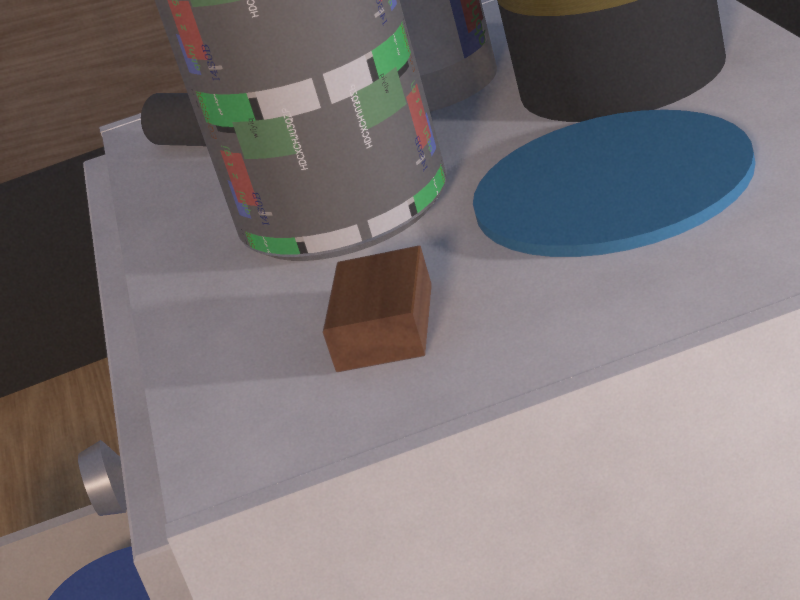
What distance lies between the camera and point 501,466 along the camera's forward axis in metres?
0.385

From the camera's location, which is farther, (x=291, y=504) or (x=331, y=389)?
(x=331, y=389)

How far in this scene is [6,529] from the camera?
3.023ft

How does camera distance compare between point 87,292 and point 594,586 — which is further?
point 87,292

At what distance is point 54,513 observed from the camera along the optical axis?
0.923 metres

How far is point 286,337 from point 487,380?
7.6cm

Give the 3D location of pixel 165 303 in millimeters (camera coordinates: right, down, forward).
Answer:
(-76, 1, 484)

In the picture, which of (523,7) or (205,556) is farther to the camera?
(523,7)

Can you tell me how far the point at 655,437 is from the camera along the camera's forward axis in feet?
1.286

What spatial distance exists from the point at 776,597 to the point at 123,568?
13.13 inches

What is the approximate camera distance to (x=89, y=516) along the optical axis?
70.5 cm

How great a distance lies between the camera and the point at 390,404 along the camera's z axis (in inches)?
15.65

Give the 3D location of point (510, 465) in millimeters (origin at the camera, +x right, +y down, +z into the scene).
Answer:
(29, 43, 385)

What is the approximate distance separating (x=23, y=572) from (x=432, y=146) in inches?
13.57

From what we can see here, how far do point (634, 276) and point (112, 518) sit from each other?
0.369 m

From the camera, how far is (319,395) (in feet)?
1.347

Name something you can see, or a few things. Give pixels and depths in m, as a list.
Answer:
- block (378, 309): 0.413 m

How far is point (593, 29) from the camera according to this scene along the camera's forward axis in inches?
19.68
